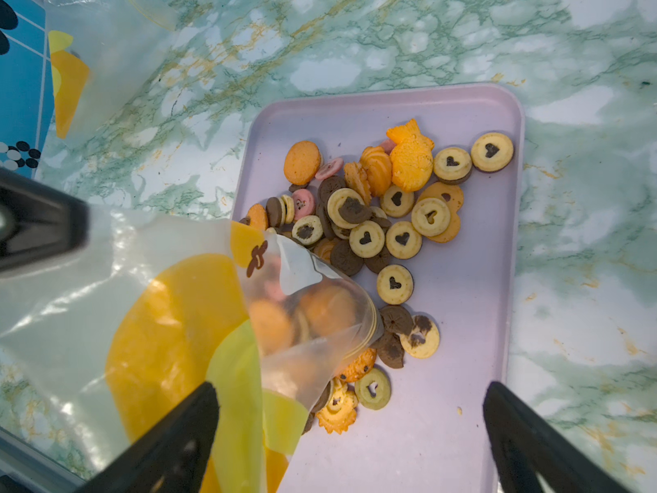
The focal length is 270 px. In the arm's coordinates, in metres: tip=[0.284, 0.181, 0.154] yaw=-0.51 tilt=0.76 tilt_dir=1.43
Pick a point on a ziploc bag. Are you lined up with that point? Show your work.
Ziploc bag: at (93, 305)
Where the gripper would land if lowered vertically: (399, 350)
Offset right in the image ≈ -0.073 m
Offset up in the image ≈ 0.028 m
Image right, in the arm's axes = (cos(yaw), sin(yaw)) = (cos(-0.51), sin(-0.51)) = (0.873, -0.488)
Image up, in the arm's axes = (-sin(yaw), cos(yaw)) = (0.488, 0.873)
Move = offset right · image right + offset up · image up = -0.073 · (0.873, -0.488) + 0.028 · (0.488, 0.873) = (-0.050, 0.060) m
New position = tip + move = (0.284, 0.181) + (-0.050, 0.060) = (0.234, 0.241) m
Length of the move = √((-0.050)² + 0.060²) = 0.078 m
Lined up (within 0.02 m)? 0.078 ≥ 0.02, so no
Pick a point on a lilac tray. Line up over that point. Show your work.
Lilac tray: at (416, 445)
Where the gripper would land if lowered vertically: (399, 350)
Offset right in the image ≈ 0.011 m
Offset up in the image ≈ -0.064 m
Image right, in the arm's axes = (cos(yaw), sin(yaw)) = (cos(-0.51), sin(-0.51)) = (0.873, -0.488)
Image up, in the arm's axes = (-sin(yaw), cos(yaw)) = (0.488, 0.873)
Move = offset right · image right + offset up · image up = 0.011 · (0.873, -0.488) + (-0.064) · (0.488, 0.873) = (-0.022, -0.061) m
New position = tip + move = (0.284, 0.181) + (-0.022, -0.061) = (0.262, 0.120) m
Length of the move = √((-0.022)² + (-0.061)²) = 0.065 m
Lined up before the move (within 0.02 m)? 0.065 ≥ 0.02, so no
